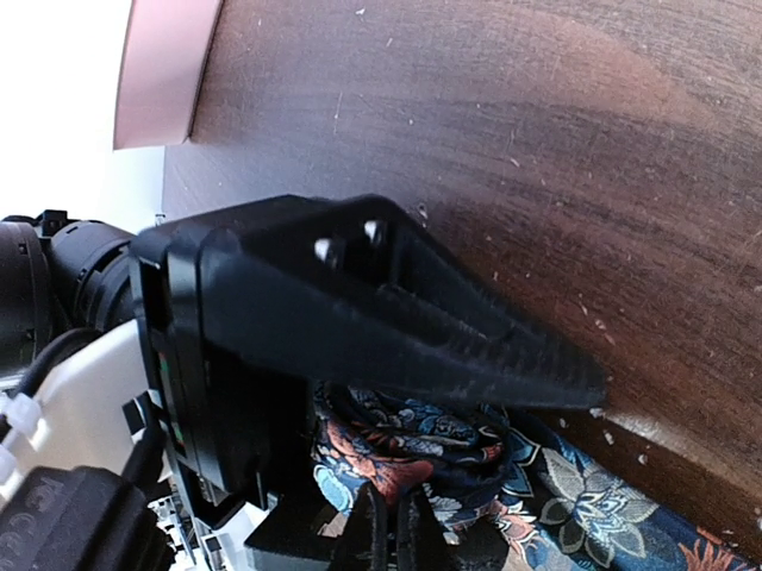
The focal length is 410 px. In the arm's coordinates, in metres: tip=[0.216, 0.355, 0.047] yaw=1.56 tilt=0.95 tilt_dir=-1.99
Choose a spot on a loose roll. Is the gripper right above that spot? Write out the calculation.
Loose roll: pixel (476, 440)
Spot straight below the gripper: (483, 454)
Offset right in the image ≈ 0.014 m
Offset up in the image ≈ 0.017 m
Image right, in the arm's axes = (cos(yaw), sin(yaw)) = (cos(1.56), sin(1.56)) = (0.011, 1.000)
Image up, in the arm's axes = (-sin(yaw), cos(yaw)) = (-1.000, 0.011)
Move = offset right · image right + offset up · image up = 0.014 · (0.011, 1.000) + 0.017 · (-1.000, 0.011) = (-0.017, 0.014) m
Target = tip + move = (0.216, 0.355) + (-0.017, 0.014) = (0.199, 0.369) m
Distance to move = √((-0.017)² + 0.014²) = 0.022 m
Lined up (within 0.02 m)? 0.022 ≥ 0.02, so no
